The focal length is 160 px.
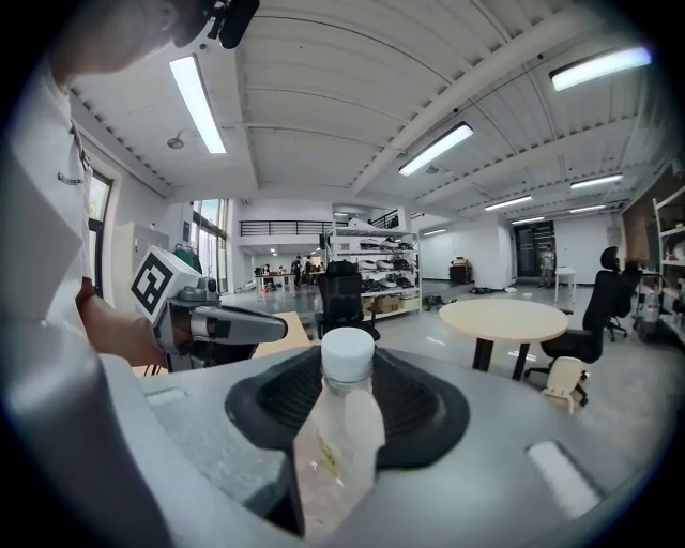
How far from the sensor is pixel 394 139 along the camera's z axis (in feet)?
5.609

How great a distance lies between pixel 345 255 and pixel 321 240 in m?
0.638

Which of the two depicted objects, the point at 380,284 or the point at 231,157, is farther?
the point at 380,284

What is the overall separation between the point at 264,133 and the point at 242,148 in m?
0.320

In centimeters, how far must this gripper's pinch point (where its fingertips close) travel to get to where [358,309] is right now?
164.1

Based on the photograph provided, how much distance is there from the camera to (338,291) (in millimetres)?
1694

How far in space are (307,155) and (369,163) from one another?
978 mm

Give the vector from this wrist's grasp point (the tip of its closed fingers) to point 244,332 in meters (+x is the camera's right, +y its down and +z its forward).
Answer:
(-0.100, 0.011, 0.038)

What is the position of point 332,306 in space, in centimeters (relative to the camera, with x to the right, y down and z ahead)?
(-16.1, 37.6, 164.5)

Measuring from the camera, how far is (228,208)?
5099mm

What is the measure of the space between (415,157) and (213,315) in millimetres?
2337

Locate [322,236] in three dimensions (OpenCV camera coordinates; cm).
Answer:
(-49.3, -67.3, 309.4)

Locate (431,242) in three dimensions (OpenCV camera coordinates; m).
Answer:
(3.173, -1.059, 5.679)

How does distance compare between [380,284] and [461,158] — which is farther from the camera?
[380,284]

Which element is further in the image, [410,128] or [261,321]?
[410,128]

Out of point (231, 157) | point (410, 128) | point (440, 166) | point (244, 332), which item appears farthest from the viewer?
point (440, 166)

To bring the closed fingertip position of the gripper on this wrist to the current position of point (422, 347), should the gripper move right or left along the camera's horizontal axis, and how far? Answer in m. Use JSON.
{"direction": "right", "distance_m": 1.005}

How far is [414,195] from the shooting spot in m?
3.520

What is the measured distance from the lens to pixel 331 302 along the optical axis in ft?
5.422

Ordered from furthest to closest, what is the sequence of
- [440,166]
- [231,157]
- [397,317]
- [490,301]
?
[397,317]
[440,166]
[231,157]
[490,301]

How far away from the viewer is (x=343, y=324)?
159.3 cm

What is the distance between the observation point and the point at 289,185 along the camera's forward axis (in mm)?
2743

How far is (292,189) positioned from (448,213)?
423.9cm

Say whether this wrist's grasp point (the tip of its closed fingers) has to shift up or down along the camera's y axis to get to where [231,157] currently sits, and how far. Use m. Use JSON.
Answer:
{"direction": "up", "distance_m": 1.671}

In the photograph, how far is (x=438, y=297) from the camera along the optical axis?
377.4 centimetres

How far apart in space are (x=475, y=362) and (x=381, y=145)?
266.4 centimetres

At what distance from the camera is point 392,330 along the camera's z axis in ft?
8.652
